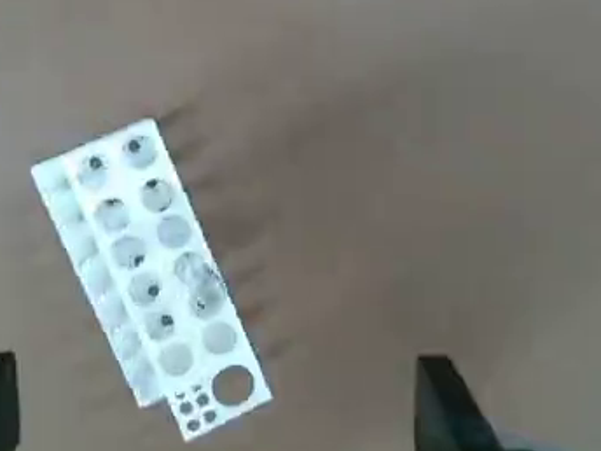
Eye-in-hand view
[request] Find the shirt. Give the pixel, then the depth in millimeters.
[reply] I can't see the shirt here.
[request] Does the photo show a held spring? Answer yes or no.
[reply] no
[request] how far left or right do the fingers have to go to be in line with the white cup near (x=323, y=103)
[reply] I'd need a view that shows the white cup, and this one doesn't.
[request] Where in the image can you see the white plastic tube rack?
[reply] (x=151, y=280)
